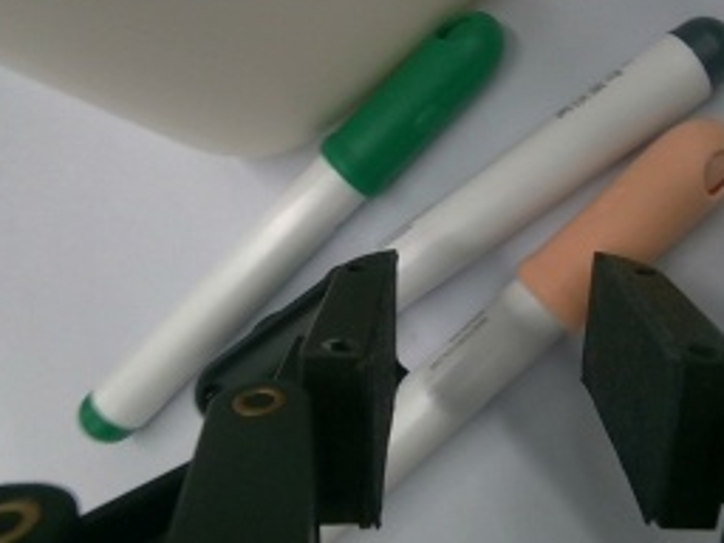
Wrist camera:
Query: Exchanging the green-capped marker at (439, 77) with the peach-capped marker at (677, 182), does the green-capped marker at (439, 77) travel toward the image's left or right side?
Result: right
Query: If I put my fingers on the left side of the peach-capped marker at (677, 182), from the camera's view, are they between the peach-capped marker at (677, 182) and the green-capped marker at (439, 77)?
Result: yes
Query: Measuring distance in pixels from the image's bottom edge, which of the green-capped marker at (439, 77) or the peach-capped marker at (677, 182) is farther?
Result: the green-capped marker
